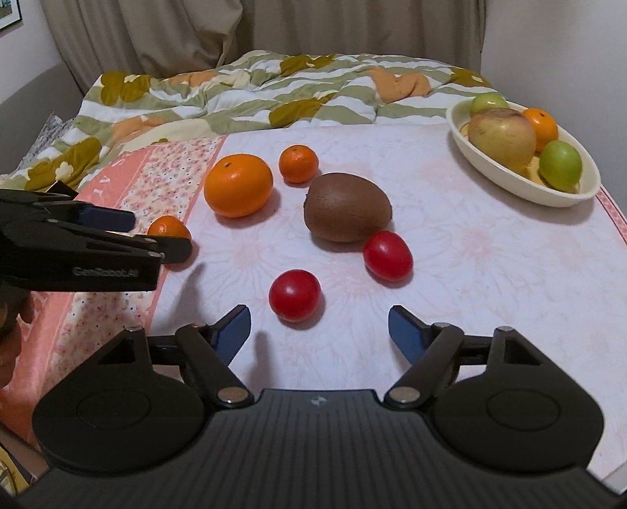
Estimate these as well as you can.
* **viewer distance to point (369, 352):** 16.3 centimetres
* **sensor-to-point (334, 335) distance:** 17.2 centimetres
* **farther object (point (454, 319) | point (411, 455)):** point (454, 319)
* **point (279, 268) camera range:** 20.7 centimetres
* **point (414, 464) observed depth:** 3.7 centimetres
* **camera range to point (324, 183):** 20.6 centimetres
